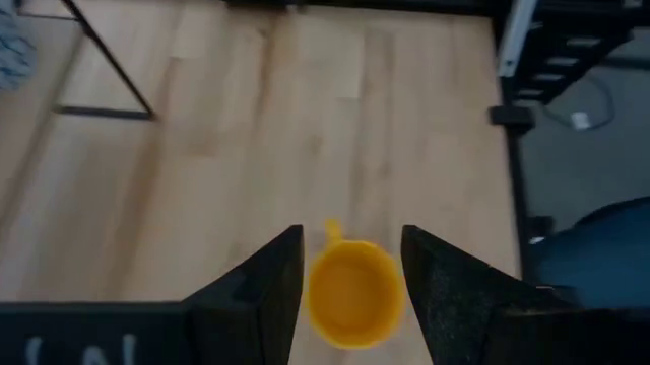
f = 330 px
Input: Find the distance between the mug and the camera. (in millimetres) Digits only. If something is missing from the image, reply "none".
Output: 327
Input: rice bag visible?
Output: No.
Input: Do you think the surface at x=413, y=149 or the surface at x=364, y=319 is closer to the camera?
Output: surface at x=364, y=319
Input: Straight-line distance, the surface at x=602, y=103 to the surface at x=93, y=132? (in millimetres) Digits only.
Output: 1915
